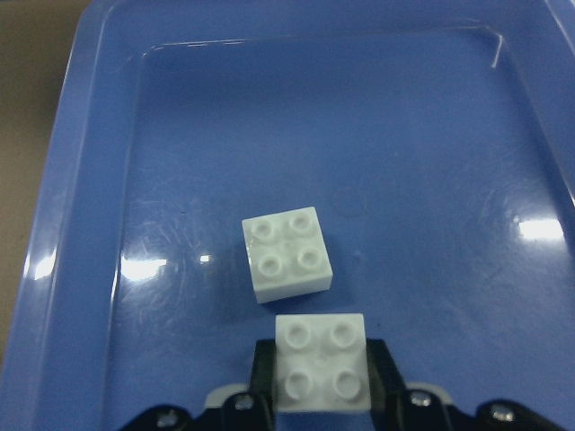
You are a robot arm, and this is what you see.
**Which one is less deep in the scene, the spot at pixel (216, 56) or the spot at pixel (268, 262)?**
the spot at pixel (268, 262)

**Which one is less deep in the scene, the spot at pixel (127, 91) or the spot at pixel (462, 356)?**
the spot at pixel (462, 356)

**Which one is less deep in the scene, the spot at pixel (409, 65) or the spot at pixel (87, 163)?**
the spot at pixel (87, 163)

**Estimate the distance from the camera to the spot at pixel (99, 312).**
~6.8 inches

**what's the real distance the spot at pixel (409, 65) to the spot at pixel (268, 262)**
~6.0 inches

